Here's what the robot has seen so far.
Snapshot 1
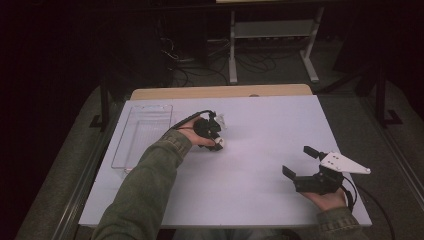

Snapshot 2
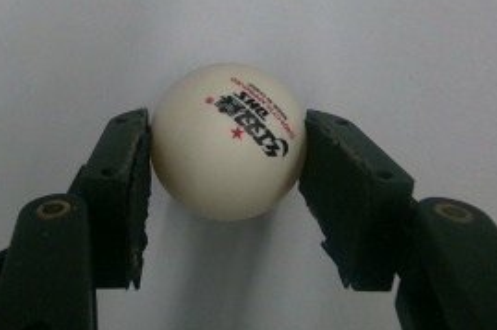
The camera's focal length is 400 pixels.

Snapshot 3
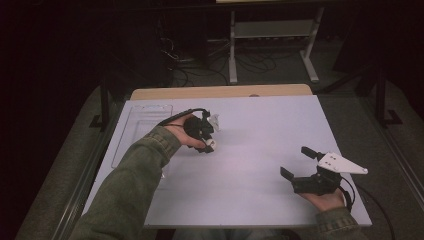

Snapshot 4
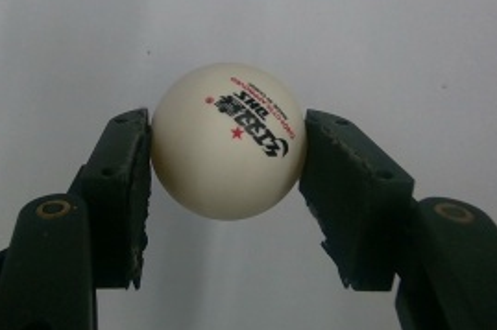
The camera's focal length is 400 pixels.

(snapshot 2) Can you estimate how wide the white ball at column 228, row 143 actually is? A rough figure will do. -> ~34mm
